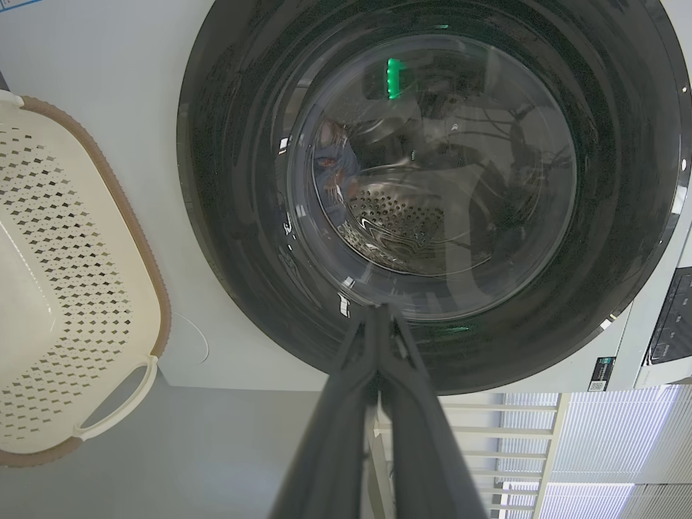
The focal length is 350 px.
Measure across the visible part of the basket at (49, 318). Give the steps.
Physical size ≈ 30.2 cm
Endpoints: (49, 104), (49, 461)
Apparent size = 461 − 104 = 357 px
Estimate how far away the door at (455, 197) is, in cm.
31.7
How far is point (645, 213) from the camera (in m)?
0.297
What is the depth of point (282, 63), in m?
0.289
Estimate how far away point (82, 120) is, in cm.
35.6
